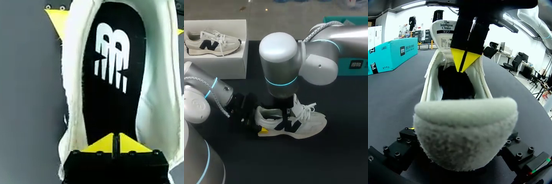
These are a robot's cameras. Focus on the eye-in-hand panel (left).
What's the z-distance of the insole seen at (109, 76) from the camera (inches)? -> 5.7 in.
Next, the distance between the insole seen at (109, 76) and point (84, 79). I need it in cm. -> 2.2 cm.
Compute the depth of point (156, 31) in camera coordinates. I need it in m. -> 0.108 m.
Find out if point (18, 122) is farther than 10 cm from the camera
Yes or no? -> Yes.
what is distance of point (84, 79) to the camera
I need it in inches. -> 5.8 in.
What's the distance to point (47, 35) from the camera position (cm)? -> 17.7 cm.
